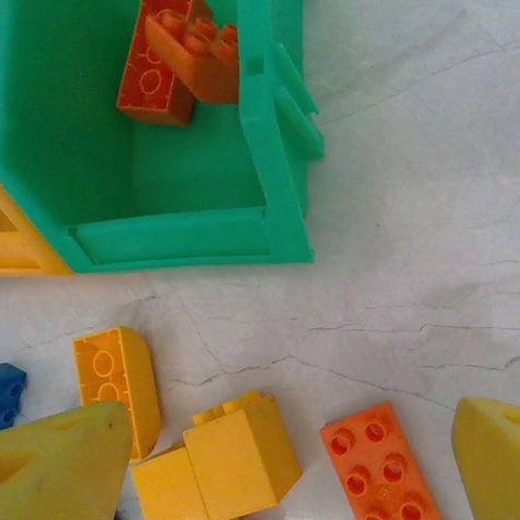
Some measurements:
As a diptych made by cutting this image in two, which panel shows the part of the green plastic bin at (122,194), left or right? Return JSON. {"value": "left"}
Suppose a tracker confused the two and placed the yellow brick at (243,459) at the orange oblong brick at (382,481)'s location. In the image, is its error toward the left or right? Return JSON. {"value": "right"}
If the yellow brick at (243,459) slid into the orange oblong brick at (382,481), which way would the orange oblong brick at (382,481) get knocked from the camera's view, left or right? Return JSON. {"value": "right"}
